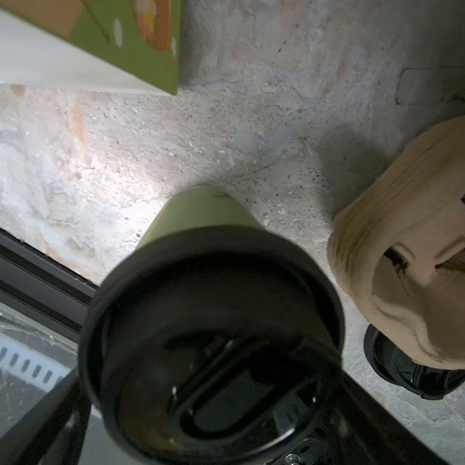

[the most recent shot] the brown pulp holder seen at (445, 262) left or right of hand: right
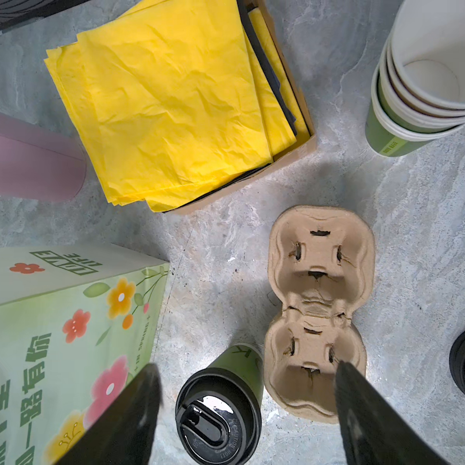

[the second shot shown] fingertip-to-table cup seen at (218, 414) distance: 190 millimetres
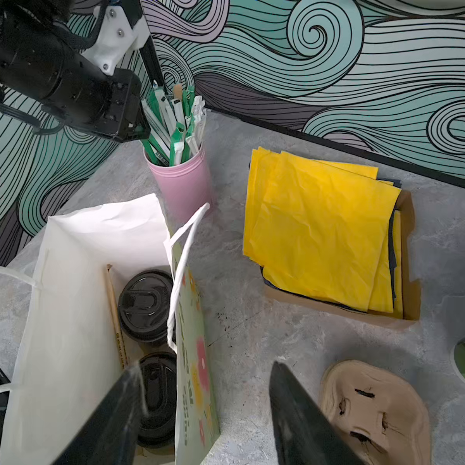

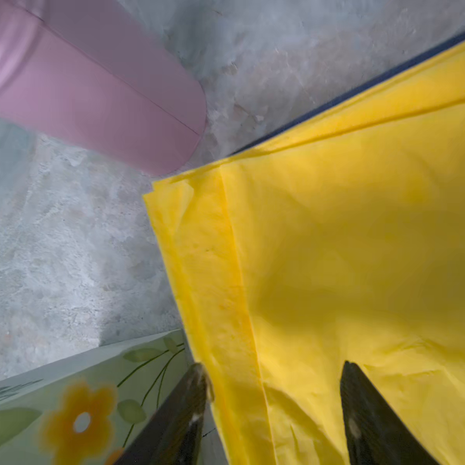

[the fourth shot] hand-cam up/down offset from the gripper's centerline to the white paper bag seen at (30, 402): 42 millimetres down
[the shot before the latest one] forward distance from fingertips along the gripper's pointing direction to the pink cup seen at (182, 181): 374 millimetres
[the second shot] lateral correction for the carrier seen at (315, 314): 75 millimetres to the right
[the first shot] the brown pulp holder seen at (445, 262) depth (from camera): 161 millimetres
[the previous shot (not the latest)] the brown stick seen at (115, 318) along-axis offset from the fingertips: 197 millimetres
